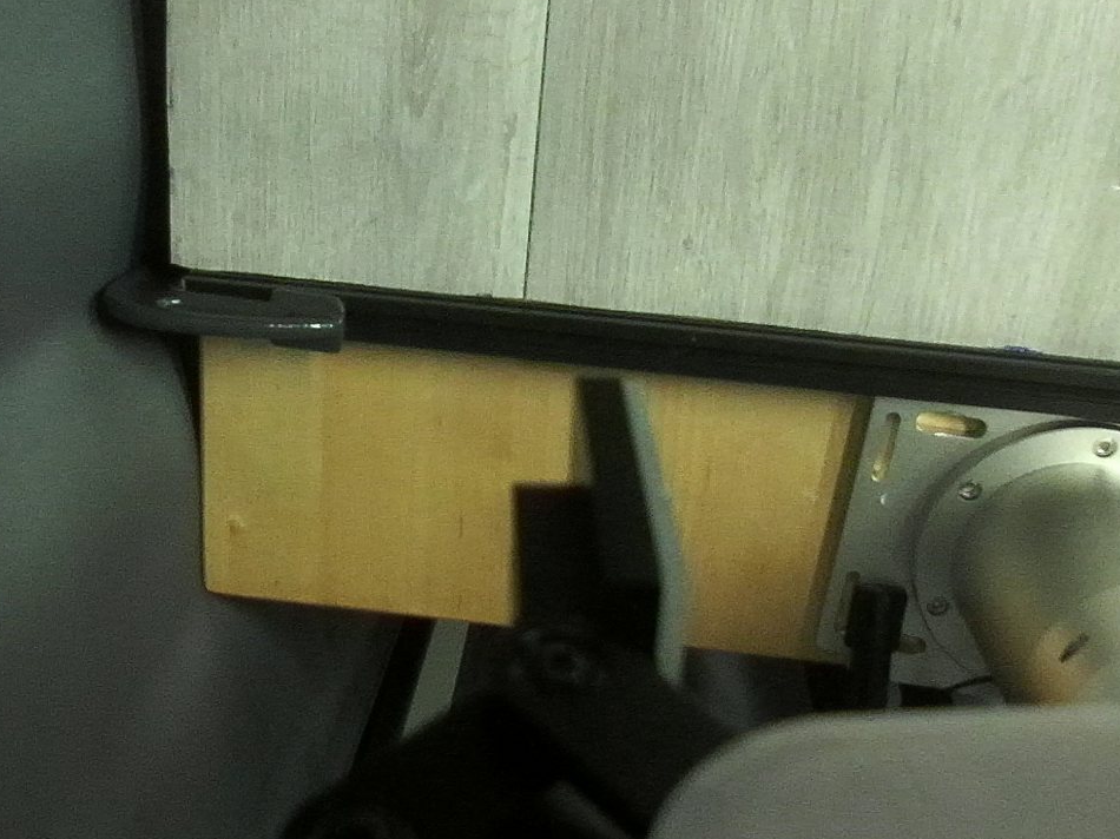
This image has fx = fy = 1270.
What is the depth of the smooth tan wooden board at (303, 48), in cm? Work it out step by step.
Actual size: about 15.4 cm
Edge pixels: (169, 48), (541, 48)
Apparent size = 541 - 169 = 372 px
Distance = focal length * actual size / apparent size = 1270 * 15.4 / 372 = 52.6 cm
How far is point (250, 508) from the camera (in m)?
0.595
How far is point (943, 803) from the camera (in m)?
0.076
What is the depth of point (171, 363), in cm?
56.9
